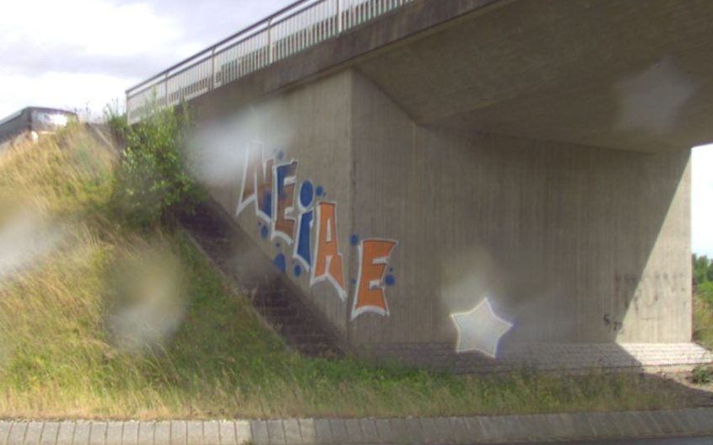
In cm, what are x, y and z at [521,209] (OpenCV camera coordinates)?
(344, -22, 1919)

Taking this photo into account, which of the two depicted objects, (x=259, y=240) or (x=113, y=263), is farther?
(x=259, y=240)

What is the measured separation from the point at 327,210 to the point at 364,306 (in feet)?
6.47

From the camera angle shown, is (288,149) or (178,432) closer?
(178,432)

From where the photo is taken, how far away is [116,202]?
17039 millimetres

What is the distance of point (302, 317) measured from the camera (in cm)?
1621

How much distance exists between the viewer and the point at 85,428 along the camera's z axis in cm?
873

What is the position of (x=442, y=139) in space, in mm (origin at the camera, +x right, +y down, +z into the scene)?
(1641, -1588, 17723)

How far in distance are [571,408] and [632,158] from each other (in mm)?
11976

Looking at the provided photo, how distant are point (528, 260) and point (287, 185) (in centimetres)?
555

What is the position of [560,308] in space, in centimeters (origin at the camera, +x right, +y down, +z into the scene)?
(444, 189, 1971)

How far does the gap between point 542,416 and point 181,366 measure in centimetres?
567

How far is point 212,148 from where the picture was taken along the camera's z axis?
17536 millimetres

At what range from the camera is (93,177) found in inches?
741

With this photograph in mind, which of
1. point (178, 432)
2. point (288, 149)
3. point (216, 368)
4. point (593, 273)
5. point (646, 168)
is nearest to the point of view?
point (178, 432)

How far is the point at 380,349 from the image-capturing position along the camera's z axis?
1614 cm

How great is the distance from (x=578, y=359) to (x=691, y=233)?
602 centimetres

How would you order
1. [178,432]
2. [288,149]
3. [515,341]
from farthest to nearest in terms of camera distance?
[515,341] → [288,149] → [178,432]

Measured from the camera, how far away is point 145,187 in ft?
55.8

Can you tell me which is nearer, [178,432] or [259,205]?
[178,432]

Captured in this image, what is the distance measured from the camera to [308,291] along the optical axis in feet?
55.0

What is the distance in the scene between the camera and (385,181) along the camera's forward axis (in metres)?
16.6

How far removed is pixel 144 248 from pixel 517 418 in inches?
345
